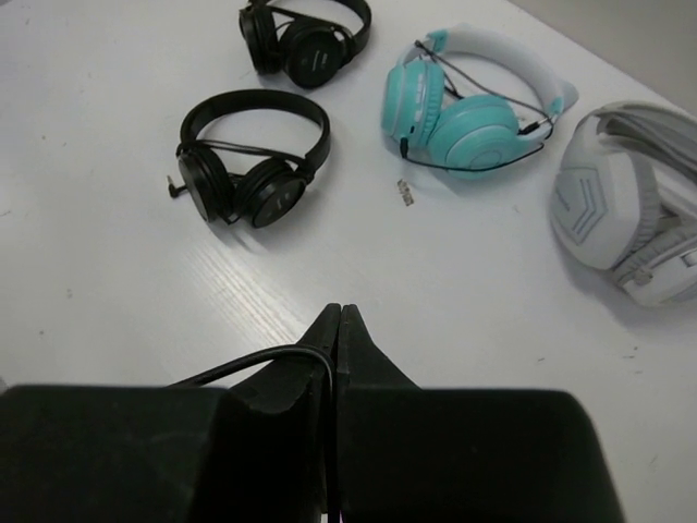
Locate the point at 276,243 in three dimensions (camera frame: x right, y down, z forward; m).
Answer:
(-0.080, -0.014, 0.416)

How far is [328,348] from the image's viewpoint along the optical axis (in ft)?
0.329

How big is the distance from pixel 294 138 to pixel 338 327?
38.0 centimetres

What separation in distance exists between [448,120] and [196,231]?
26.4 centimetres

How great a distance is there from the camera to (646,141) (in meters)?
0.405

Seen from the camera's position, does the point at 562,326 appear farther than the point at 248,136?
No

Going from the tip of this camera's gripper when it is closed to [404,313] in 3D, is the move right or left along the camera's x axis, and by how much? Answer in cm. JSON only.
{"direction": "right", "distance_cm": 4.8}

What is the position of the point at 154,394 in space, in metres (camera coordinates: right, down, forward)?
(-0.016, 0.011, 0.033)

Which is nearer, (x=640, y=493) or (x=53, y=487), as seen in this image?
(x=53, y=487)

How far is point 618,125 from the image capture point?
407 mm

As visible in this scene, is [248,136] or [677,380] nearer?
[677,380]

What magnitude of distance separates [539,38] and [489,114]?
0.225 metres

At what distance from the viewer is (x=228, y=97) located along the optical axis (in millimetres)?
454

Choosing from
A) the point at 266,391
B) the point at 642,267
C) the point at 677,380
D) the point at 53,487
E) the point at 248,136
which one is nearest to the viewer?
the point at 53,487

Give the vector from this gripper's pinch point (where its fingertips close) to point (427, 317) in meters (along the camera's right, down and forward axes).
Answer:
(0.069, 0.035, 0.243)

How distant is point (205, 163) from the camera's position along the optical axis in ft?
1.234

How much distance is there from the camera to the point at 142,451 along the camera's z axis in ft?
0.100

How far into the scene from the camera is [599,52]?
20.24 inches

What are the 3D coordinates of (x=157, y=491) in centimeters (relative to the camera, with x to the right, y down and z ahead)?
(-1.4, 1.6, 2.9)

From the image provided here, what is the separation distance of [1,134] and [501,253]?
0.543m

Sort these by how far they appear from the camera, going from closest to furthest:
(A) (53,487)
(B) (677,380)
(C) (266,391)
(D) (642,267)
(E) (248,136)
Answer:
(A) (53,487), (C) (266,391), (D) (642,267), (B) (677,380), (E) (248,136)

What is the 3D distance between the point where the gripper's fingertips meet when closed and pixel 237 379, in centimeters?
25.1

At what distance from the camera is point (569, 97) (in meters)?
0.460

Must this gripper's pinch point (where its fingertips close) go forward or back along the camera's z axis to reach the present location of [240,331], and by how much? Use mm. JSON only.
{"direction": "forward", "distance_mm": 235}

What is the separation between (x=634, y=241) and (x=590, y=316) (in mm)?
89

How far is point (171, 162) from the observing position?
44.8cm

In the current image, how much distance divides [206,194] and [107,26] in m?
0.320
